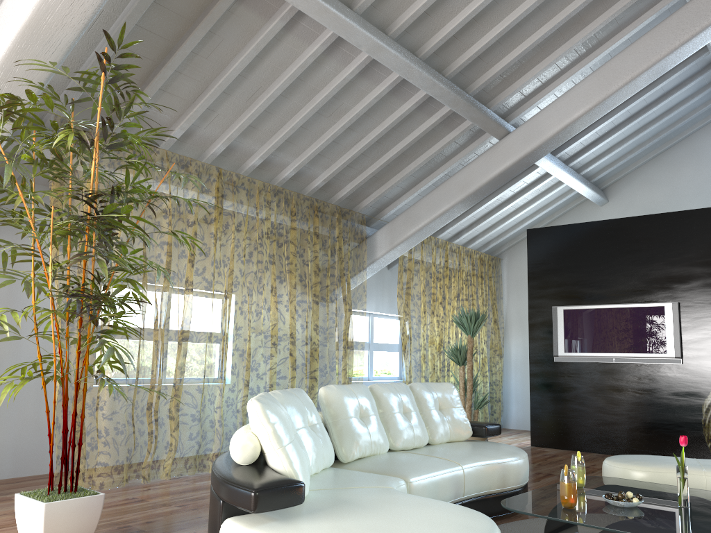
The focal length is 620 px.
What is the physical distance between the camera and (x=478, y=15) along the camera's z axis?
4970 millimetres

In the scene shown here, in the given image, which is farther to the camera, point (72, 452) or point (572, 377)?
point (572, 377)

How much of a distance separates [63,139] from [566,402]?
235 inches

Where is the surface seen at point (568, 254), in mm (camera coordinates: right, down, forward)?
(2506, -143, 7250)

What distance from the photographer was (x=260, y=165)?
5.73 meters

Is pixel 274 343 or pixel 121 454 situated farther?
pixel 274 343

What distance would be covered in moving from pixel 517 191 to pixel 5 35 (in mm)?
6227

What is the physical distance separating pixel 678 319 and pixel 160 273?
545 centimetres

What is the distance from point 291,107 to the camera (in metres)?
5.18

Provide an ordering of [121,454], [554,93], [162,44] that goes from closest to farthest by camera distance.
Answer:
[162,44] → [554,93] → [121,454]

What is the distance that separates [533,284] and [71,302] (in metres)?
5.67

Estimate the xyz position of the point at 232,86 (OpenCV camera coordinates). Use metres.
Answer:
(-0.95, -1.39, 4.75)

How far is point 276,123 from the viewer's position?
5293mm

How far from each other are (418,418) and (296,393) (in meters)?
1.11

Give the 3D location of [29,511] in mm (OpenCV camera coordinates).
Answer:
(-1519, 1144, 2870)

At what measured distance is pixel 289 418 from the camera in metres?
2.73

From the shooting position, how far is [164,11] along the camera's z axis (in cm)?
399

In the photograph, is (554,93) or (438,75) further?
(554,93)

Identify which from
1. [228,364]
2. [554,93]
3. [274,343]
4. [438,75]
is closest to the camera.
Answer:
[438,75]

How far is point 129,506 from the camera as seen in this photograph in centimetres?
388

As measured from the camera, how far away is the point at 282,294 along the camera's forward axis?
10656mm

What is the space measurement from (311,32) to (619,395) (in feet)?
16.3

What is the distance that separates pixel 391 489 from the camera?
275 centimetres
